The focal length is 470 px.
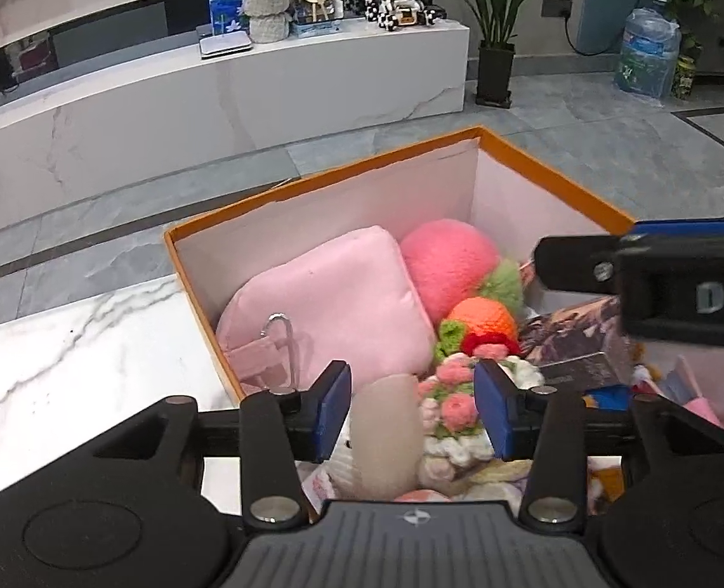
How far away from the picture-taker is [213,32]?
1.278 m

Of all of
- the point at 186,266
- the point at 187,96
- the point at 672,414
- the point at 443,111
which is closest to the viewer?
the point at 672,414

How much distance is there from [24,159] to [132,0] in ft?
1.871

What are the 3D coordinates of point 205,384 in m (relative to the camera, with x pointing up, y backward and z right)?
(-0.061, -0.301, -0.105)

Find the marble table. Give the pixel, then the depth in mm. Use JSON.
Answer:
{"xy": [33, 375], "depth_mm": 304}

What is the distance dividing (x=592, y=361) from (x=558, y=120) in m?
1.538

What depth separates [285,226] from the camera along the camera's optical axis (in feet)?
0.865

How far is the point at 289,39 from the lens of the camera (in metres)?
1.233

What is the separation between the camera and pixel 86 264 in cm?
103.1

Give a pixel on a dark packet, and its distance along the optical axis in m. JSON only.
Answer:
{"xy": [572, 343], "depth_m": 0.230}

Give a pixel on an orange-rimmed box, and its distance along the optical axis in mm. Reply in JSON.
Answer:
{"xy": [325, 181], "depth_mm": 263}

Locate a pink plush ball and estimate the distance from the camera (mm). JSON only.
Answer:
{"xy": [448, 261], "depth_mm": 281}

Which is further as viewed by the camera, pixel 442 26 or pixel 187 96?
pixel 442 26

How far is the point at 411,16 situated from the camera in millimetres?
1291

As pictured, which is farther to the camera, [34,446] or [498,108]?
[498,108]

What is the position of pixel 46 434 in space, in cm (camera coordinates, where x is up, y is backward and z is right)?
(-10.1, -26.9, -22.3)

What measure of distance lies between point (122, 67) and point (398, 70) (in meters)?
0.861

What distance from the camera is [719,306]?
0.068m

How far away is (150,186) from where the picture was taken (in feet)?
4.134

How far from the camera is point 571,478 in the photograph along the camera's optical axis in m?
0.065

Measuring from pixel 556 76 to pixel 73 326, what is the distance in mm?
2109

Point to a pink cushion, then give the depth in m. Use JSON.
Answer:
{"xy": [325, 305], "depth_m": 0.262}
